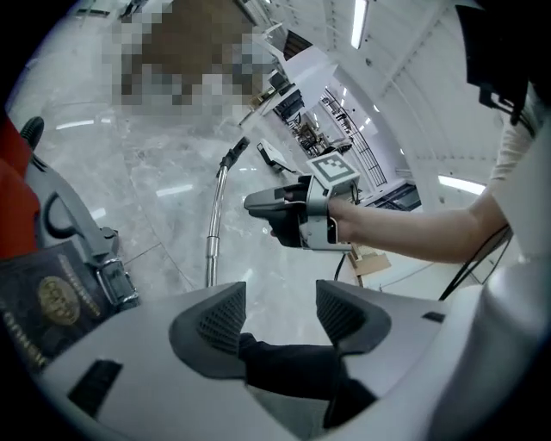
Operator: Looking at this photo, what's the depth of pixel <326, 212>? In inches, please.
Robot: Its depth is about 7.0 inches.
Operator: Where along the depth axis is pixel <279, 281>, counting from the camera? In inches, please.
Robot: Around 28.5 inches.
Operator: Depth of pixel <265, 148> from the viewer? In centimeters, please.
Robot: Looks like 139.2 centimeters.
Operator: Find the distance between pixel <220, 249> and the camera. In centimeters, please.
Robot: I'd say 52.3 centimeters.
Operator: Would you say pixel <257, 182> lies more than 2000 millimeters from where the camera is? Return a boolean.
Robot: false
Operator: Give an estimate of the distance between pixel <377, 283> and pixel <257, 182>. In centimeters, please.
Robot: Just about 357.7 centimeters.
